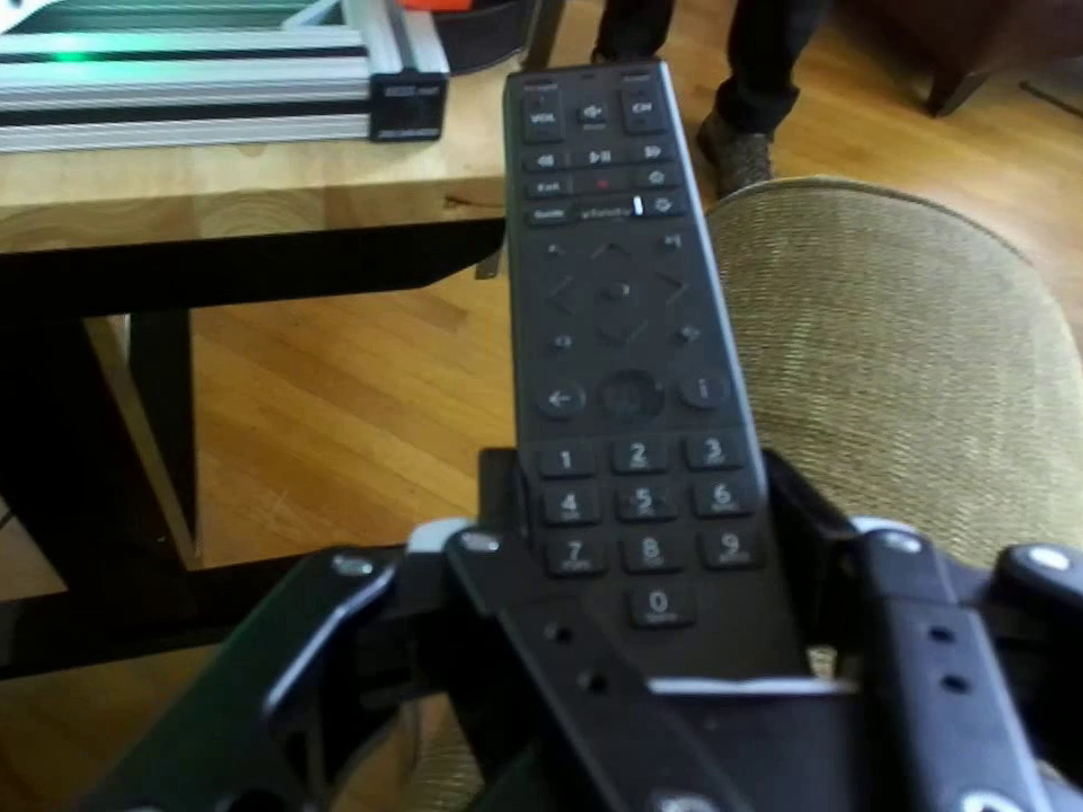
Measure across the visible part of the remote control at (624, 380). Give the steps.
Physical size ~ 4.6 cm
Opposite edges: (515, 404), (736, 357)
Apparent size = sqrt((736 - 515)**2 + (404 - 357)**2) = 226 px
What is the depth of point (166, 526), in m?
0.683
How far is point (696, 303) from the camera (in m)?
0.175
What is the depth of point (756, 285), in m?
0.428
